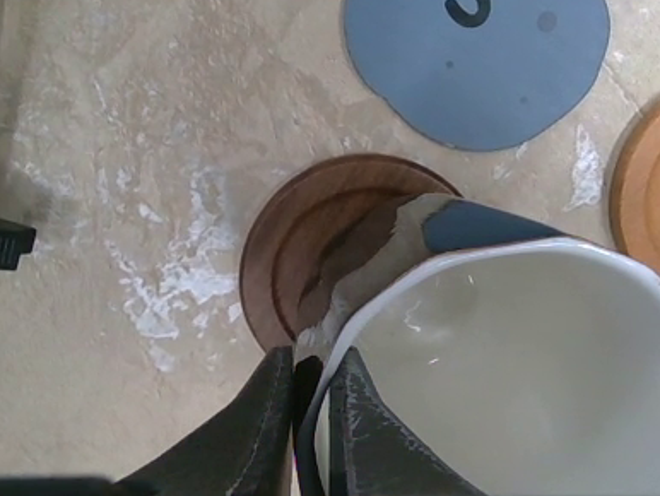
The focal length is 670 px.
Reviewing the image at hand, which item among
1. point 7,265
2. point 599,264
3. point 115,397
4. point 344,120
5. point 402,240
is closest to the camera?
point 599,264

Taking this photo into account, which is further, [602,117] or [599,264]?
[602,117]

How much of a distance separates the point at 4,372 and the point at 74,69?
11.2cm

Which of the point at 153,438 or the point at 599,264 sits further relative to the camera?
the point at 153,438

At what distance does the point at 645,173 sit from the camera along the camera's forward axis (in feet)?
0.773

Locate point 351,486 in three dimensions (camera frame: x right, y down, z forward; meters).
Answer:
(0.002, 0.027, 0.075)

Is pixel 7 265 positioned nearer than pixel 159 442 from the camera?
Yes

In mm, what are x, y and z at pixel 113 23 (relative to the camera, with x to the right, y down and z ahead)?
(-69, -72, 215)

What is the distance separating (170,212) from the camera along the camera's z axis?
233mm

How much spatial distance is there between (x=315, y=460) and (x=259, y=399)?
0.019m

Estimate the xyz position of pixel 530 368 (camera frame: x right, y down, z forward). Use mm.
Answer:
(56, 33, 182)

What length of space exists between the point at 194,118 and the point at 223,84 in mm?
15

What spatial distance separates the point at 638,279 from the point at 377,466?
0.069 metres

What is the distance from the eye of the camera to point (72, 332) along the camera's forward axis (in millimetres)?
242

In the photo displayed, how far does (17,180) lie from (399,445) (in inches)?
7.26

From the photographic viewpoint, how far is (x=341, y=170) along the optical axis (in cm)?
22.8

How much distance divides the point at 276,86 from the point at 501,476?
0.140 metres

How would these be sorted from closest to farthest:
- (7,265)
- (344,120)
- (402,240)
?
(402,240)
(7,265)
(344,120)

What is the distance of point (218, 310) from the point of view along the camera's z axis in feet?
0.800

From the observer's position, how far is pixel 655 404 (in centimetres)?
13.9

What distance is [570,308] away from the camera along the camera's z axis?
0.158 meters

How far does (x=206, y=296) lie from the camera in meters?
0.242

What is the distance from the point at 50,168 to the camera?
0.740 ft
